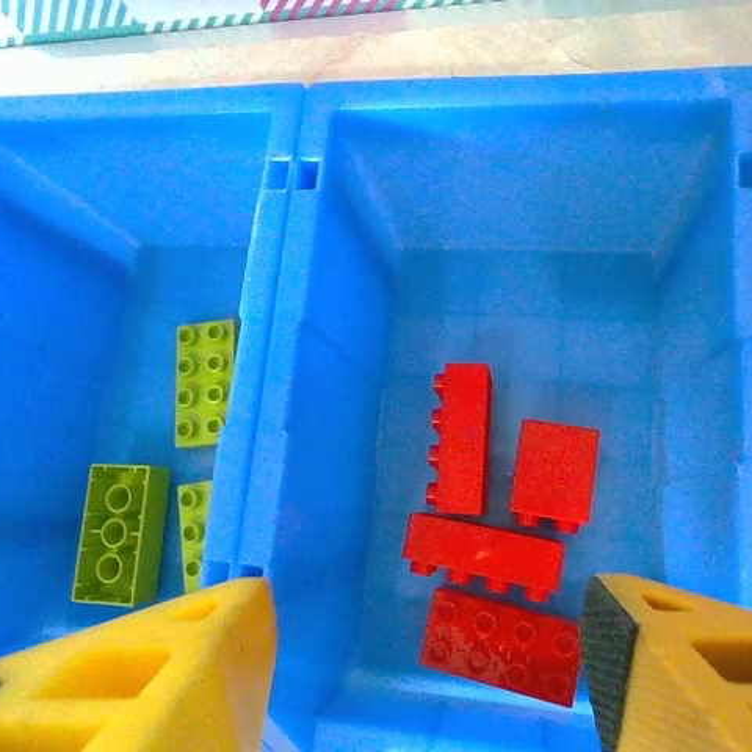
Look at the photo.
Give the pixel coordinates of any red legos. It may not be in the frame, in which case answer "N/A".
(497, 541)
